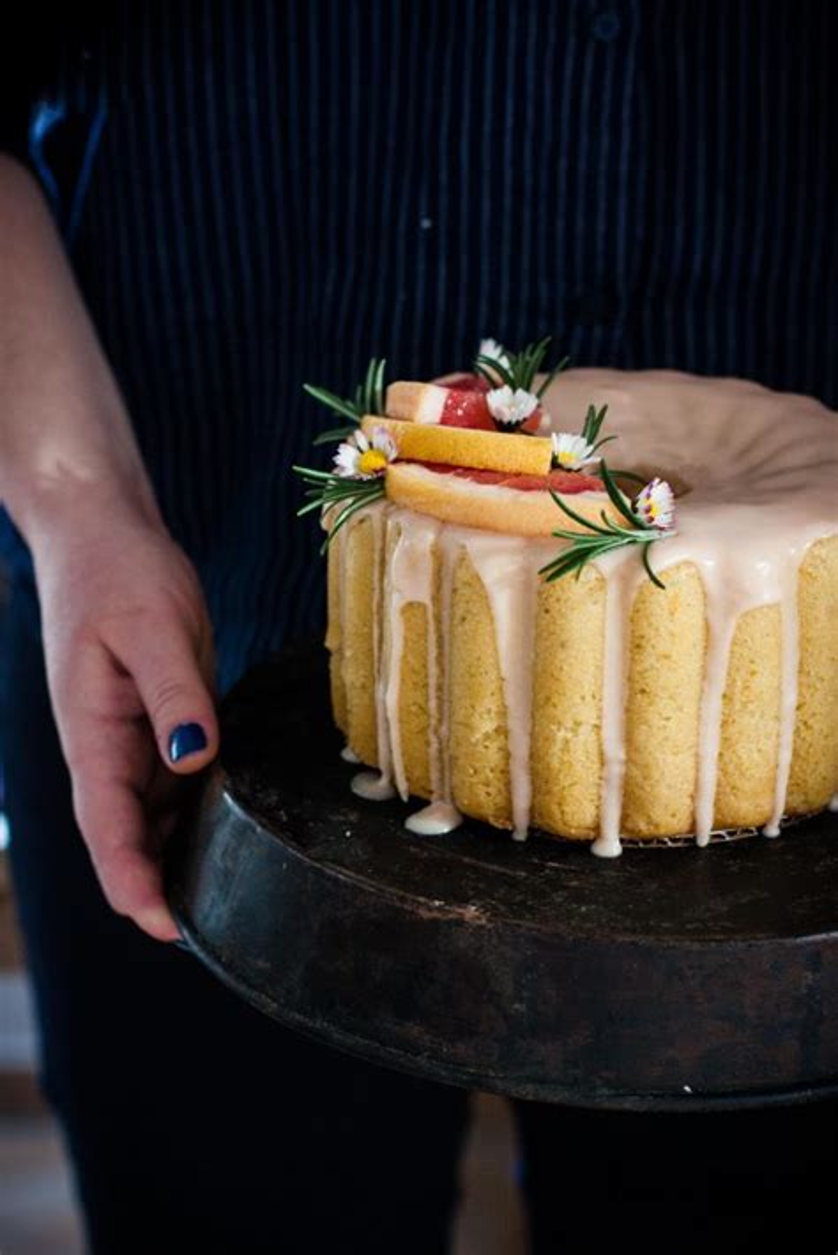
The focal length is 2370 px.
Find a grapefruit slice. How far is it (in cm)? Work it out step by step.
Pixel: (494, 499)
Opposite edges: (386, 486), (616, 513)
Apparent size = √((616 − 386)² + (513 − 486)²) = 232 px
Real size ≈ 8.3 cm
Distance from the camera = focal length × real size / apparent size = 2370 × 8.3 / 232 = 84.8 cm
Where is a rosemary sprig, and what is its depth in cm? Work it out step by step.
Pixel: (603, 534)
Opposite edges: (540, 571), (669, 529)
Apparent size = √((669 − 540)² + (571 − 529)²) = 136 px
Real size ≈ 4.7 cm
Distance from the camera = focal length × real size / apparent size = 2370 × 4.7 / 136 = 81.9 cm
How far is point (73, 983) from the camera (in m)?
1.271
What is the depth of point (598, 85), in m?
1.070
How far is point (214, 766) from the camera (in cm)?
91.3
